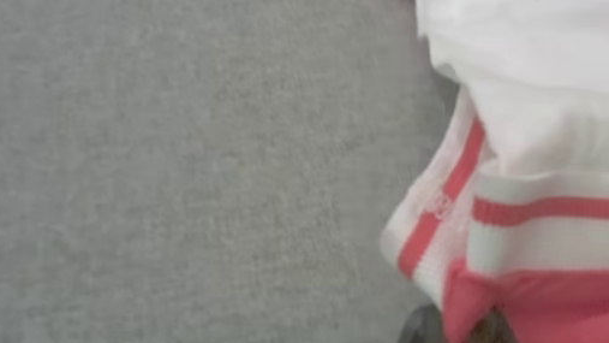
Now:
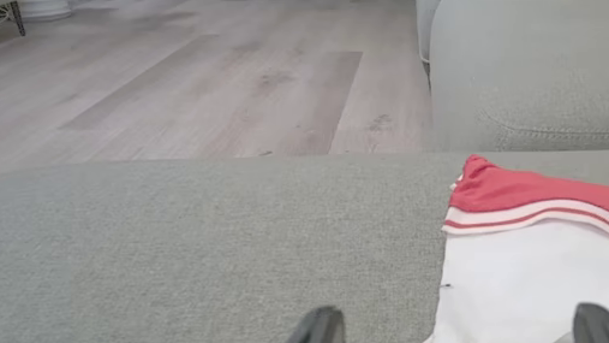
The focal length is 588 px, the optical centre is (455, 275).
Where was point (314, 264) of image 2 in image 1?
out of view
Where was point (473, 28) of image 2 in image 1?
out of view
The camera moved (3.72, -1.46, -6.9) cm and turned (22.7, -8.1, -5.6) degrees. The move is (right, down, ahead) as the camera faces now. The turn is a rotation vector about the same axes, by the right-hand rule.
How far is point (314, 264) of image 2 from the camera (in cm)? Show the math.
In image 1: out of view, so can't triangulate
Depth by eye ≈ 29.3 cm
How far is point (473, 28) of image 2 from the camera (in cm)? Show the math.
In image 1: out of view, so can't triangulate
Depth by eye ≈ 100.6 cm
